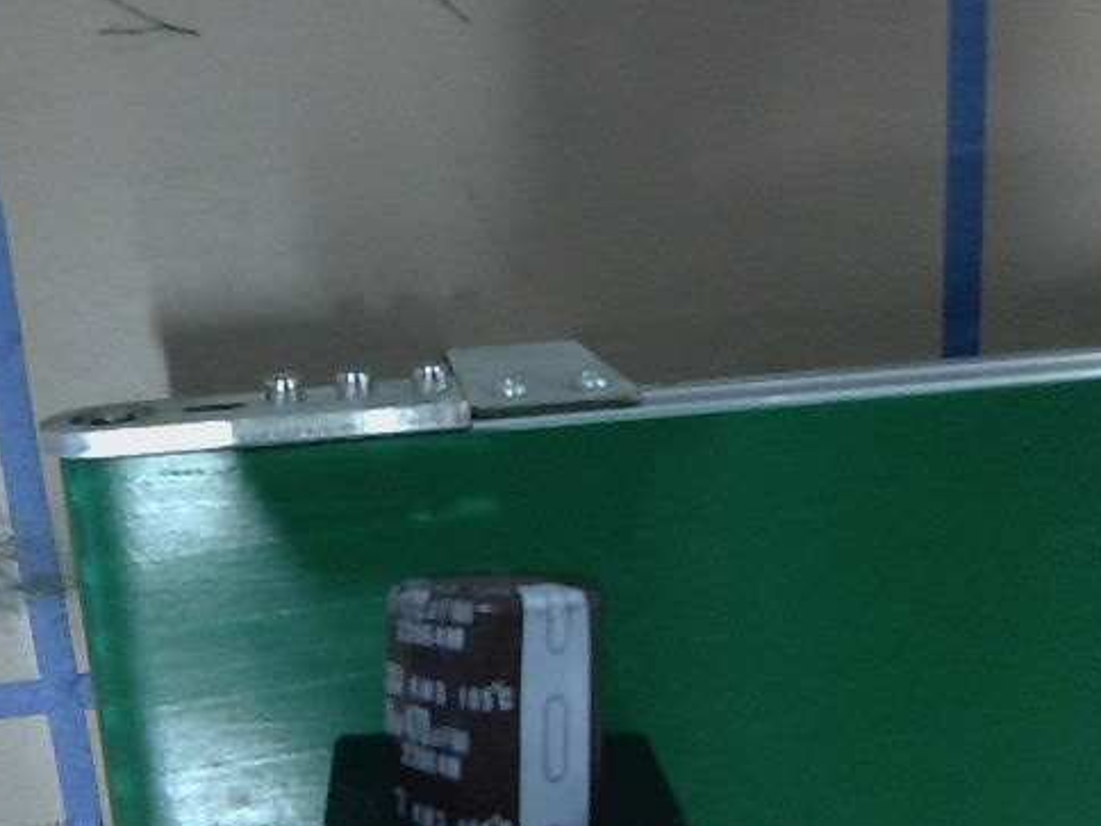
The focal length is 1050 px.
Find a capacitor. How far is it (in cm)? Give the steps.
Location: (494, 727)
Opposite edges: (396, 769), (596, 771)
Span in pixels = √((596 - 396)² + (771 - 769)²) = 200 px
Actual span ≈ 2.6 cm
Distance from the camera = focal length × actual span / span in pixels = 1050 × 2.6 / 200 = 13.7 cm
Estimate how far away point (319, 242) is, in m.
0.261
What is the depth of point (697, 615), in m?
0.216
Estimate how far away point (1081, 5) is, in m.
0.258
